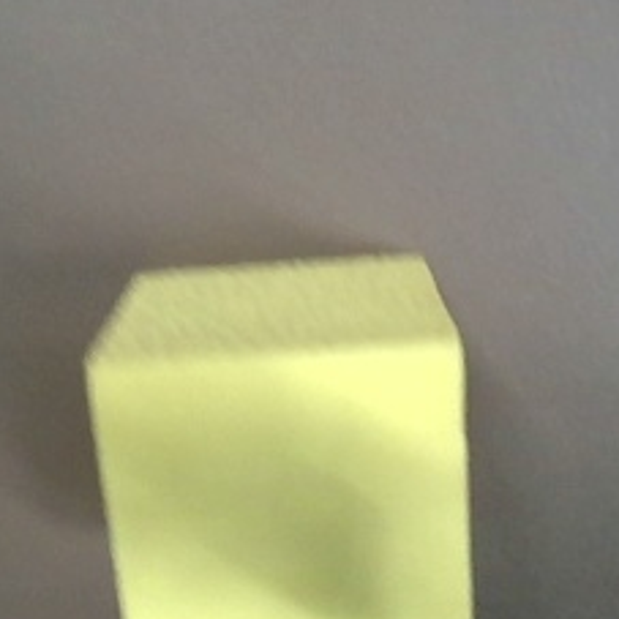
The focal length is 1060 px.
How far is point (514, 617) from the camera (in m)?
0.241
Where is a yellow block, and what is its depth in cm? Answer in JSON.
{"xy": [279, 402], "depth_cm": 16.4}
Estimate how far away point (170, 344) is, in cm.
17.1
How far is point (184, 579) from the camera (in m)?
0.173
